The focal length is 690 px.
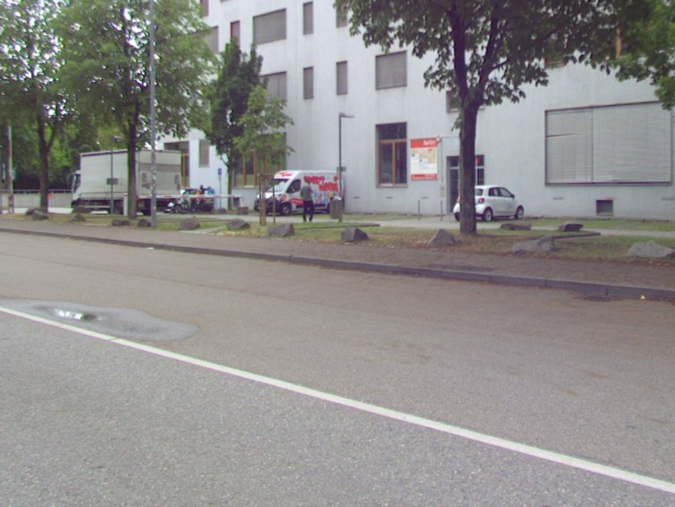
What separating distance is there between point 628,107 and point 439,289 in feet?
72.0

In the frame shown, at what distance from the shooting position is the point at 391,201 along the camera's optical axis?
1509 inches

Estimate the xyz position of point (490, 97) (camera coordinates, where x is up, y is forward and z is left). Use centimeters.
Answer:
(367, 1649, -373)

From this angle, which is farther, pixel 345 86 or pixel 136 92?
pixel 345 86

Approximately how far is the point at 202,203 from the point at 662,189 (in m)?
24.9

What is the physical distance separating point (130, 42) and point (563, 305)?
71.8 ft

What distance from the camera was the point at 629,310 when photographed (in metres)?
8.31

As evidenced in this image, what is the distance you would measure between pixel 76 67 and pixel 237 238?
32.9ft

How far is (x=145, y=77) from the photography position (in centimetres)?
2696

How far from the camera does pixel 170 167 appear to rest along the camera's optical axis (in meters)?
38.6

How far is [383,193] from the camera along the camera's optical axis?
127 ft

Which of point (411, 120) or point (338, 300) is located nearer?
point (338, 300)

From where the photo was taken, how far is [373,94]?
38.7 meters

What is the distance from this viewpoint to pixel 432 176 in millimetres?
36063

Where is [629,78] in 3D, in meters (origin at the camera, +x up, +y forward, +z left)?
(6.27, 24.62, -10.88)

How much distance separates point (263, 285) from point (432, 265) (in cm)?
326

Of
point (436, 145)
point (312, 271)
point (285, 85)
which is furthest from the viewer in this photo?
point (285, 85)

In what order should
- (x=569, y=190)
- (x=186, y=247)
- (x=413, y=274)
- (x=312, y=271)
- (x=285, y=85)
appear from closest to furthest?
(x=413, y=274)
(x=312, y=271)
(x=186, y=247)
(x=569, y=190)
(x=285, y=85)

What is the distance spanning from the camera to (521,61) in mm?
15056

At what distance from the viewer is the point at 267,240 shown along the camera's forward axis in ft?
63.2

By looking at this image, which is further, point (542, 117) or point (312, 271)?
point (542, 117)

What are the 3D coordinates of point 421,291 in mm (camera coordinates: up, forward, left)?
(-557, 10385, -1259)

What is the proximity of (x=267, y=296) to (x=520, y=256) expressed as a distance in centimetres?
554
